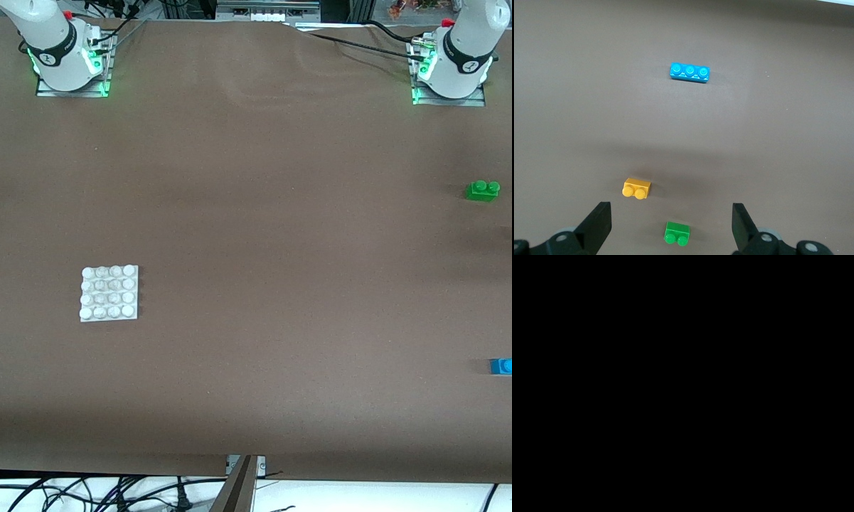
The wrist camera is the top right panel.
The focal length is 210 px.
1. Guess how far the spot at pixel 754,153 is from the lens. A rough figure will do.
Around 56 cm.
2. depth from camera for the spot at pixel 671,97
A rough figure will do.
Around 54 cm.
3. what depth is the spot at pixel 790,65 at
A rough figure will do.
Around 54 cm.
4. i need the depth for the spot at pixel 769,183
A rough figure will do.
Around 57 cm.
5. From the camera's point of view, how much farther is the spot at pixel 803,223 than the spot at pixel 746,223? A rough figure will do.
Around 46 cm.
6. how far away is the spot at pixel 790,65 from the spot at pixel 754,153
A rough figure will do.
Around 25 cm.
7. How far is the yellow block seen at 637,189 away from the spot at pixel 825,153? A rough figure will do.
Around 52 cm.
